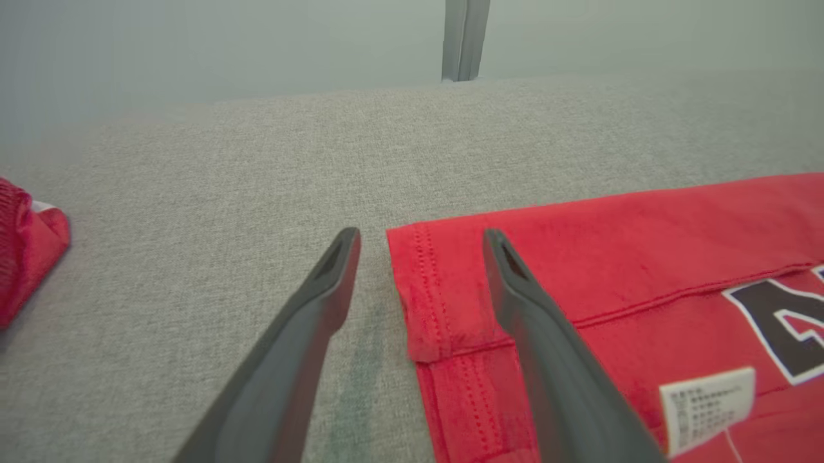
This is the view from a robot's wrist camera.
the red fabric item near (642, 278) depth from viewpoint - 139 millimetres
